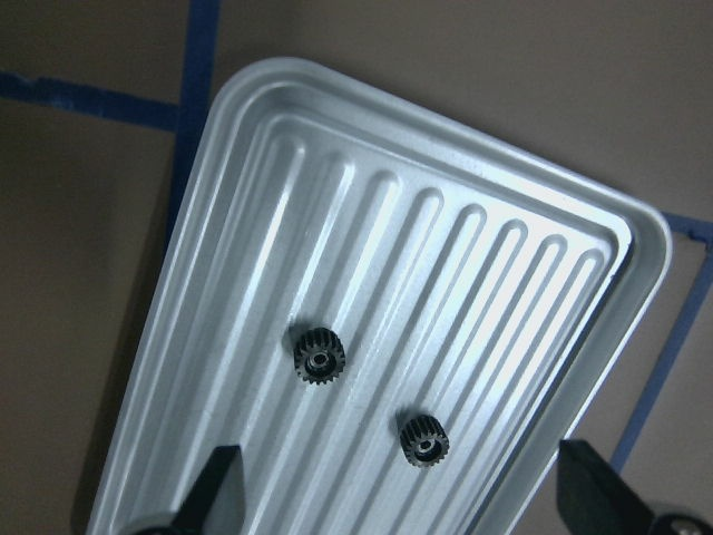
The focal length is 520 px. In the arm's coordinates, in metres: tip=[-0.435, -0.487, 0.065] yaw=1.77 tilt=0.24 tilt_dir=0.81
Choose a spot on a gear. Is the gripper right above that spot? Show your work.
Gear: at (425, 440)
Where the gripper would land: (361, 349)
Error right in the picture ≈ 0.028 m
Error up in the picture ≈ -0.045 m
Picture right, in the arm's axes = (cos(yaw), sin(yaw)) = (cos(1.77), sin(1.77)) = (-0.198, 0.980)
Picture up, in the arm's axes = (-sin(yaw), cos(yaw)) = (-0.980, -0.198)
Move = error right × picture right + error up × picture up = 0.028 × (-0.198, 0.980) + (-0.045) × (-0.980, -0.198) = (0.039, 0.036) m
Target = tip + move = (-0.435, -0.487) + (0.039, 0.036) = (-0.396, -0.451) m
Distance to move = √(0.039² + 0.036²) = 0.053 m
Lined up (within 0.02 m)? 0.053 ≥ 0.02, so no
